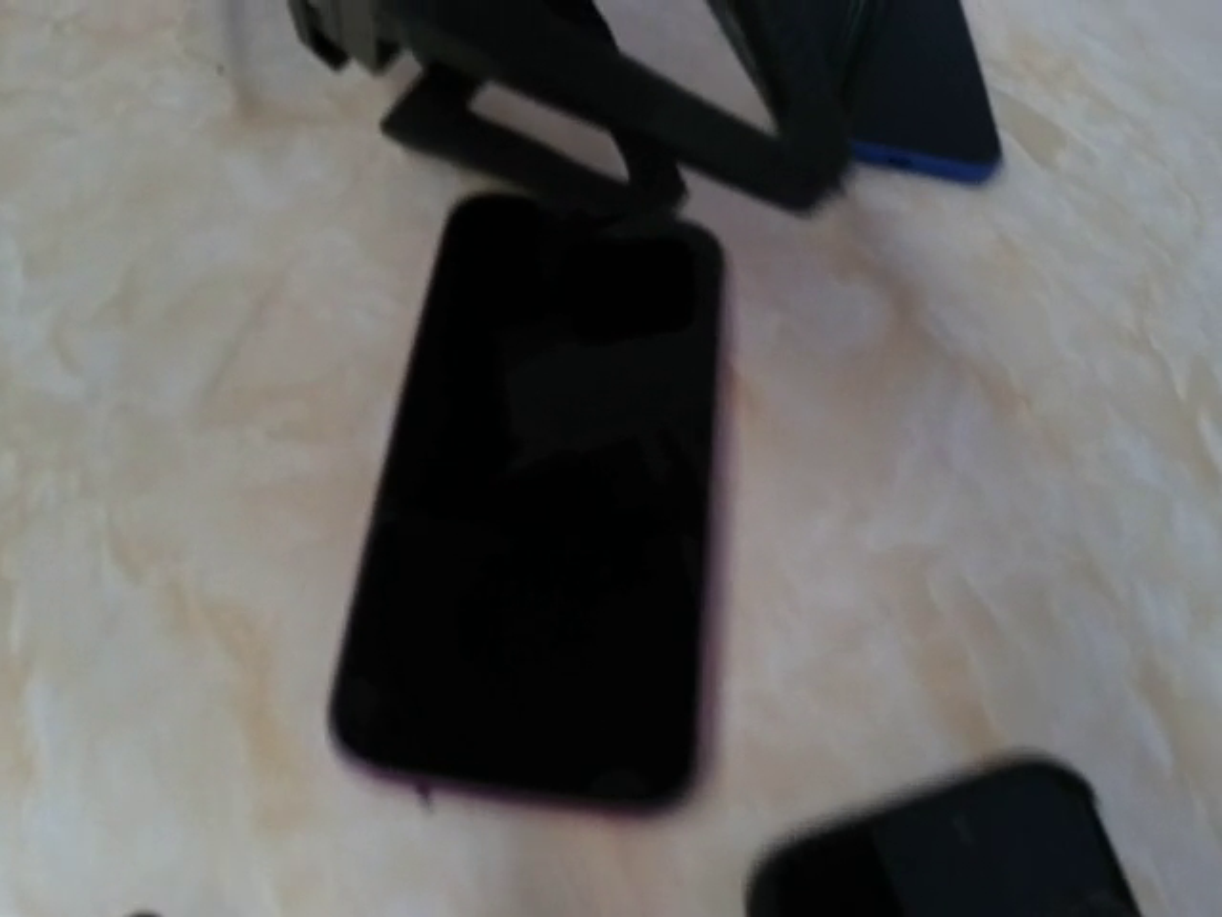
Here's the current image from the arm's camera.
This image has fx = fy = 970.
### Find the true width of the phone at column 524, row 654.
71 millimeters.

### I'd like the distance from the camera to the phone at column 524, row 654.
189 millimeters.

